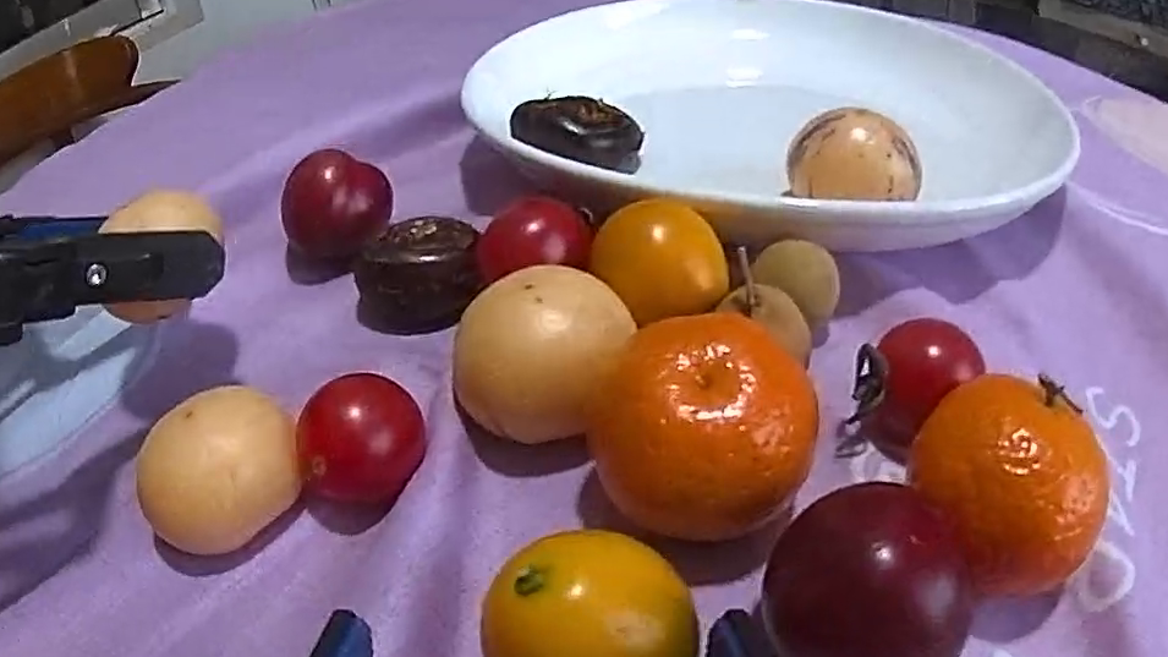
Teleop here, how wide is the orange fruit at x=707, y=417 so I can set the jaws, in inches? Just about 1.8 in.
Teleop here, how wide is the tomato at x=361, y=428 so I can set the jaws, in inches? Just about 1.2 in.
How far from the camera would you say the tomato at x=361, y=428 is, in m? Looks like 0.168 m.
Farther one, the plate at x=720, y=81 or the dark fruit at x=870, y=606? The plate sits farther back.
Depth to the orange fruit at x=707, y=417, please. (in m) The depth is 0.138 m.
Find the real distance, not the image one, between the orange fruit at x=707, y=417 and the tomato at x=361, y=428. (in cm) The distance is about 7.8 cm.
